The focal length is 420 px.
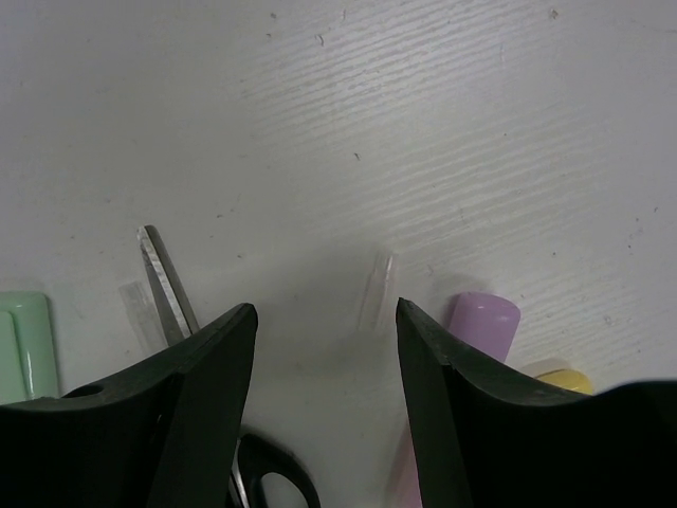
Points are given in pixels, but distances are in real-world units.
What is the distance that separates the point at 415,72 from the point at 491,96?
0.098 ft

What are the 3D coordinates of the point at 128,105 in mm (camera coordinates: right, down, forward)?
(-80, -57, 156)

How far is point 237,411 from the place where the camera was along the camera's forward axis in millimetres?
119

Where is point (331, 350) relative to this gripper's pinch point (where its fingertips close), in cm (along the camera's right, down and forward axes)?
(0.2, 1.9, 2.3)

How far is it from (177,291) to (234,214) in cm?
4.0

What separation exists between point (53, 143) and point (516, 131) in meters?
0.177

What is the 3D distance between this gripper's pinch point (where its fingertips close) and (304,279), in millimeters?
22

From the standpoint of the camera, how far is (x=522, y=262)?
0.165m

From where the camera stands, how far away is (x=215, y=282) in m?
0.167

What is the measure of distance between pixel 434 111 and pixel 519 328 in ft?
0.304

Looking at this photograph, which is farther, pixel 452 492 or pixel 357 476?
pixel 357 476

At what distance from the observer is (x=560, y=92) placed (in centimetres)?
15.3

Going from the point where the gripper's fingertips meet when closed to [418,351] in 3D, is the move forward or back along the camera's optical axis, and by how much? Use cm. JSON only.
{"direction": "back", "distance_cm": 4.3}

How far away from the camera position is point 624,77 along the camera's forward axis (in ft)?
0.499

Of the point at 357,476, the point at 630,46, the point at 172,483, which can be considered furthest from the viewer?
the point at 357,476

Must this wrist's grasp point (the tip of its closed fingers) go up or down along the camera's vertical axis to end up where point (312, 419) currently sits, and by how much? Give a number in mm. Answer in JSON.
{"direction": "down", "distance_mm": 50}

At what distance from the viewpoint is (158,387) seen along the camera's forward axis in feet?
0.245

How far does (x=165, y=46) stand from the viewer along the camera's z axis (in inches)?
5.99

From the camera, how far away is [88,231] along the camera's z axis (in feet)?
0.540

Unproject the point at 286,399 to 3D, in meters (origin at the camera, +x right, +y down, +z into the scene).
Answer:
(-0.023, 0.060, 0.176)

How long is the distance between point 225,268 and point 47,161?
8.0 cm

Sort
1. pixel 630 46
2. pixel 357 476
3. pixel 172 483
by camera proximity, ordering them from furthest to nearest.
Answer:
pixel 357 476 → pixel 630 46 → pixel 172 483

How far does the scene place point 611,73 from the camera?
15.2cm

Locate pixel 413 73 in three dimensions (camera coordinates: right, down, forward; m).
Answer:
(0.027, -0.067, 0.153)

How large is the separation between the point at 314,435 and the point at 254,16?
0.168 meters

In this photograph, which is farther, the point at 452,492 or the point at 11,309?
the point at 11,309
